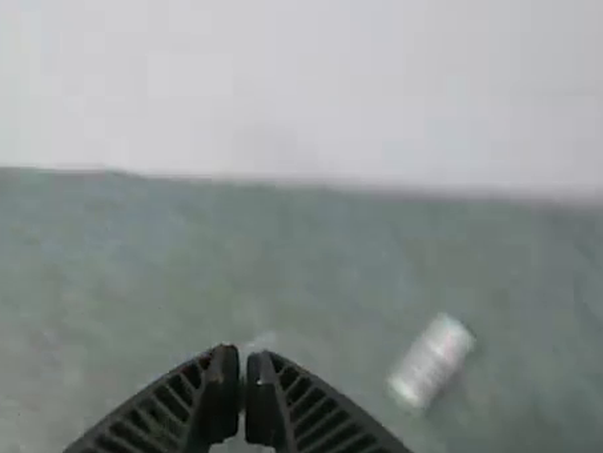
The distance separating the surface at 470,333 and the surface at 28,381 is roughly 0.28 m.
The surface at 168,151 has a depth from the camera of 0.53 m.
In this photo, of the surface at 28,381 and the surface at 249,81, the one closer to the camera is the surface at 28,381.
